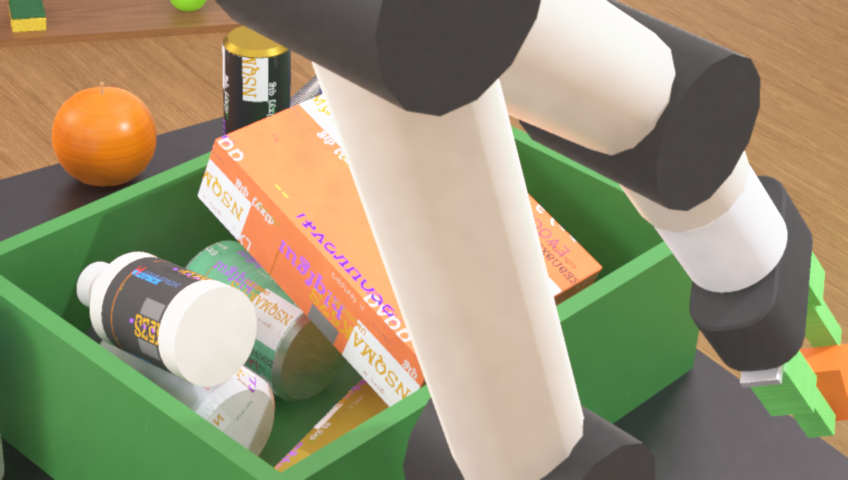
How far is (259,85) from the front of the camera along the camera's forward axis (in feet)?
4.339

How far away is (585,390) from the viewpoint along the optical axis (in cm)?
111.4

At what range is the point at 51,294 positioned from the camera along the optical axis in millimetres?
1129

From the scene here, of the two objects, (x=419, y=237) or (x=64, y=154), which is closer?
(x=419, y=237)

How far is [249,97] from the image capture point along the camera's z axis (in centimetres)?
132.8

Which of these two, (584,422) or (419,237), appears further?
(584,422)

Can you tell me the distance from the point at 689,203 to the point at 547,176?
0.401m

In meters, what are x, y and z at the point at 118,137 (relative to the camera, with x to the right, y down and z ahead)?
(-0.239, -0.080, 1.342)

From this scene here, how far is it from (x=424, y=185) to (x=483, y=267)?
0.053 m

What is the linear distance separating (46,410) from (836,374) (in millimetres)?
479

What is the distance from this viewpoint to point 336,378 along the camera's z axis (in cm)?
118.4

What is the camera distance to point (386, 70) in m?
0.544

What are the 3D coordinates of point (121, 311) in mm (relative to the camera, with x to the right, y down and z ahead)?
(-180, 43, 1021)

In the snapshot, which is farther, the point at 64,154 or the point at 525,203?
the point at 64,154

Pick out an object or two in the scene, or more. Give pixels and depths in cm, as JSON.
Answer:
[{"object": "bottle", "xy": [170, 316], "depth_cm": 99.1}]

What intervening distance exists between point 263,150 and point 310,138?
3.7 cm

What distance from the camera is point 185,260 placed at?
1213 mm

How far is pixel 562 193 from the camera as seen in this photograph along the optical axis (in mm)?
1231
